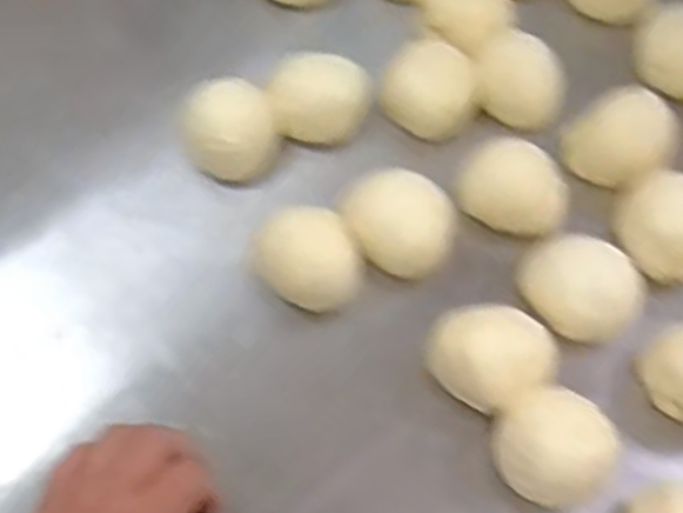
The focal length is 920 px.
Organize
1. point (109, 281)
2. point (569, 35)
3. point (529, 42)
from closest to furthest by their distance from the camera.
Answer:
1. point (109, 281)
2. point (529, 42)
3. point (569, 35)

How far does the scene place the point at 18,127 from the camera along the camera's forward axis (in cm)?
57.0

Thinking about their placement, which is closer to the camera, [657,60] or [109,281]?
[109,281]

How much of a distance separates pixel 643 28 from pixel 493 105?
131 mm

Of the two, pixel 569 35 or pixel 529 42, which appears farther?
pixel 569 35

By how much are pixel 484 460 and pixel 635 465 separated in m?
0.086

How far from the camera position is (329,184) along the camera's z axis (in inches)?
23.40

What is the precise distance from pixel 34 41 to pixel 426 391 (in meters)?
0.348

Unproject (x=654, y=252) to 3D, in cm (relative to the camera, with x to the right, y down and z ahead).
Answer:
(17.8, -0.1, 56.0)

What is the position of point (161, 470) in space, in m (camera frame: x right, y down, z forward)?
(-0.086, 0.101, 0.427)

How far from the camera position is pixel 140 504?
0.410 meters

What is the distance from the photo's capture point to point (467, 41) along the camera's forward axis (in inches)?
24.50

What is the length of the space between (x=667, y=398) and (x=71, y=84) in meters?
0.410

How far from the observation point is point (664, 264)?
0.559 m

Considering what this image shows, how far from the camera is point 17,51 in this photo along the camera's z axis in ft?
1.970

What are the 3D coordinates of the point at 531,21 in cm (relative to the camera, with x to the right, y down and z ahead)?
(13.2, -16.4, 69.0)

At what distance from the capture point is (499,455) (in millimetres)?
482

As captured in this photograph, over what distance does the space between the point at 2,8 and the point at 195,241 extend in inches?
8.90

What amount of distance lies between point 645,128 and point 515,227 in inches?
3.95

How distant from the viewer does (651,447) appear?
52.2cm

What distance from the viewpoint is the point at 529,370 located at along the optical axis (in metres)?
0.491

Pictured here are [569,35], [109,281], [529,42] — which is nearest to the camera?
[109,281]

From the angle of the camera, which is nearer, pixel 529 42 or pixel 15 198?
pixel 15 198
